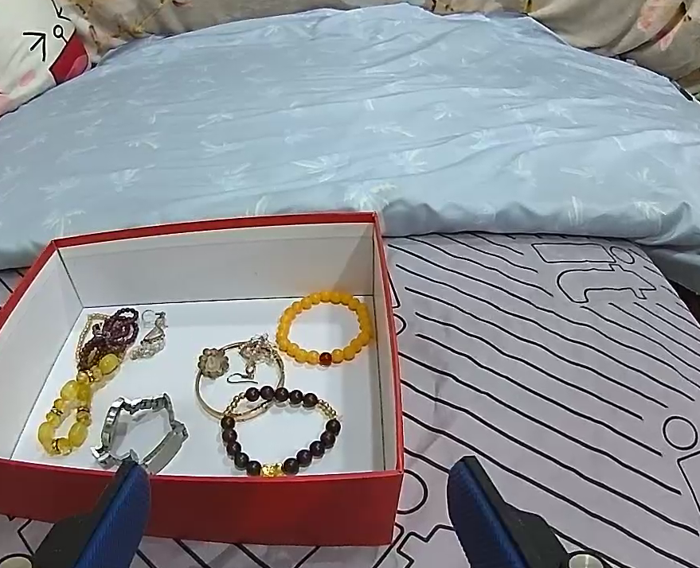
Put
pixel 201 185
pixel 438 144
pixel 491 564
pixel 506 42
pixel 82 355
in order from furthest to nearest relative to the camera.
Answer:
pixel 506 42, pixel 438 144, pixel 201 185, pixel 82 355, pixel 491 564

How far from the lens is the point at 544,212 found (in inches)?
15.16

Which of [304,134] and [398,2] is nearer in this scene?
[304,134]

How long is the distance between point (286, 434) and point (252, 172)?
0.832 feet

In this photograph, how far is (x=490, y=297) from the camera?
33.5 centimetres

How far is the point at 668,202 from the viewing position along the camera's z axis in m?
0.401

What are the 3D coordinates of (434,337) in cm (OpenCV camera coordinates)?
(5.3, 3.3, 30.5)

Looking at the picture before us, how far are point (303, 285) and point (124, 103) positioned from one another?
496 millimetres

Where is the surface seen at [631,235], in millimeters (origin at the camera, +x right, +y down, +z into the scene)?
(256, -51, 396)

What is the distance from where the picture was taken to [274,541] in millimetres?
198

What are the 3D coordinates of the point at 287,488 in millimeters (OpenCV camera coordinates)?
(-21, 72, 164)

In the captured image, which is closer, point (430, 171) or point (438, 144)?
point (430, 171)

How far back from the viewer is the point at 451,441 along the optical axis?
24.5 centimetres

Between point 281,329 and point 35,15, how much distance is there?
910mm

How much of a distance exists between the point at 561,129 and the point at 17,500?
610 mm

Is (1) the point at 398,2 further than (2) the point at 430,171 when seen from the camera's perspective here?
Yes

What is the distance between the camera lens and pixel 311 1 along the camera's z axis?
3.166 feet

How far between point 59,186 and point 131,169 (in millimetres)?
79

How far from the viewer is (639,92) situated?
75.2 centimetres

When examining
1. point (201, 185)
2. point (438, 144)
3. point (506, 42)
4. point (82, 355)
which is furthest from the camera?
point (506, 42)

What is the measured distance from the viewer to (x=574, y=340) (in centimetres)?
30.1

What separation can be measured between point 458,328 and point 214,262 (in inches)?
6.50

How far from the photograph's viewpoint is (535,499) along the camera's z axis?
21.6 cm
